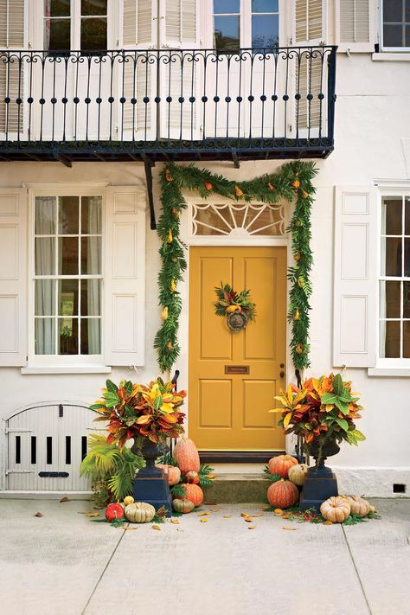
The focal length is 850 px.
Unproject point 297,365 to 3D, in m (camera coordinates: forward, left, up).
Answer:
(8.77, -0.96, -0.60)

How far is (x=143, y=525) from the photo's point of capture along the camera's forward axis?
25.1ft

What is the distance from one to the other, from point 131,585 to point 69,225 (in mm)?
4351

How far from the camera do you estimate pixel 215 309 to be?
29.8 feet

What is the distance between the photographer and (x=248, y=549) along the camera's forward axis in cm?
694

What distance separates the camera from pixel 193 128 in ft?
28.3

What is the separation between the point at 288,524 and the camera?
7.69 metres

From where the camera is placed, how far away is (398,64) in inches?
348

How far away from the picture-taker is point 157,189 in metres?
8.98

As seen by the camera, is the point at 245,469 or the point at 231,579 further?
the point at 245,469

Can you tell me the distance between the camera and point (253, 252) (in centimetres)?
907

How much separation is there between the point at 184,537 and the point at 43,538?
3.98 feet

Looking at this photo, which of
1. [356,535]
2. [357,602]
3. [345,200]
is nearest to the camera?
[357,602]

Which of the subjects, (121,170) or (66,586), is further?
(121,170)

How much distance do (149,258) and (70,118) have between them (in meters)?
1.67

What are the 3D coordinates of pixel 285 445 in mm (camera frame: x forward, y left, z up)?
(9000, -852, -1473)

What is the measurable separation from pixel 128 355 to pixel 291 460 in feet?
6.59

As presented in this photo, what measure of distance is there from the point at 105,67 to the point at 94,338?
9.43 ft

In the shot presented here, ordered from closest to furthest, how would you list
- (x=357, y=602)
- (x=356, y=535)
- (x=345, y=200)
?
(x=357, y=602), (x=356, y=535), (x=345, y=200)

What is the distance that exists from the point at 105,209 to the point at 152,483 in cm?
294

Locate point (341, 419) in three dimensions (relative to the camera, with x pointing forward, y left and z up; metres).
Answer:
(7.78, -1.25, -1.03)

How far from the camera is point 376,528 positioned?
757 cm

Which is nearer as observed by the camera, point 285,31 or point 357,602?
point 357,602
